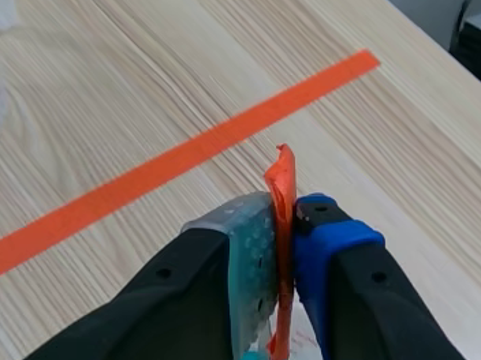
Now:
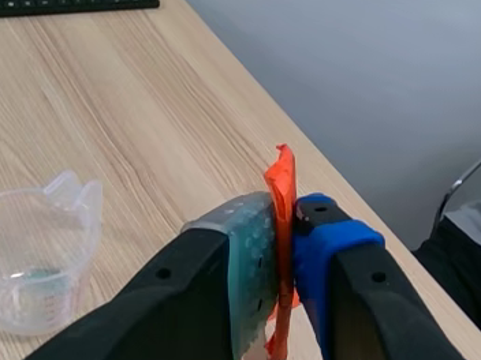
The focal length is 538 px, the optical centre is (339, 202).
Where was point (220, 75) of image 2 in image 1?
out of view
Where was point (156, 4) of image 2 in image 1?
out of view
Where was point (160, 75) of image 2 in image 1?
out of view
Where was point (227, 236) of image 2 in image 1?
on the gripper
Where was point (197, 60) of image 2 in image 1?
out of view
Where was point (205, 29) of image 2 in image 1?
out of view
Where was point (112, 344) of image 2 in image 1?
on the gripper
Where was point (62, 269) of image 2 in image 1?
out of view
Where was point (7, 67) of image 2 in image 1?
out of view
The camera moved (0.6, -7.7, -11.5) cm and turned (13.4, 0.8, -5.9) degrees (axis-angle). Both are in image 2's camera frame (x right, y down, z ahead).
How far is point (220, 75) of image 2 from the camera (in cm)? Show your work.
Same point in image 1: out of view, so can't triangulate
Estimated depth ≈ 70.6 cm
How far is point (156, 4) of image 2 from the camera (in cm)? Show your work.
Same point in image 1: out of view, so can't triangulate
Estimated depth ≈ 76.1 cm
